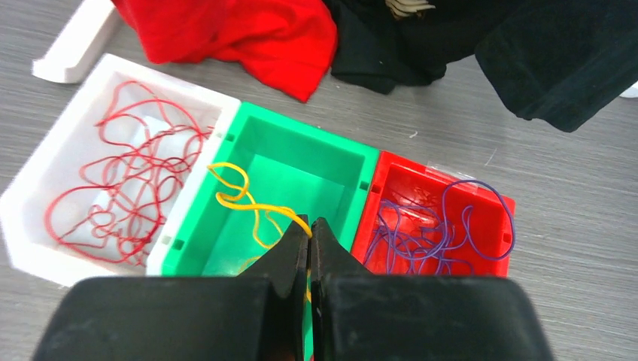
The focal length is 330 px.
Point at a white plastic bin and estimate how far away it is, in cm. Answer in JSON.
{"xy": [71, 147], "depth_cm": 25.2}
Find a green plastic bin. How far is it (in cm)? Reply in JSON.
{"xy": [308, 167], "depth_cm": 32.2}
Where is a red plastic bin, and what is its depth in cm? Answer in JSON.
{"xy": [406, 182], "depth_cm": 28.0}
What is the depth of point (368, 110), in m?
0.369
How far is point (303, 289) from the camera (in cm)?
7.9
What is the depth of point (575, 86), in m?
0.187
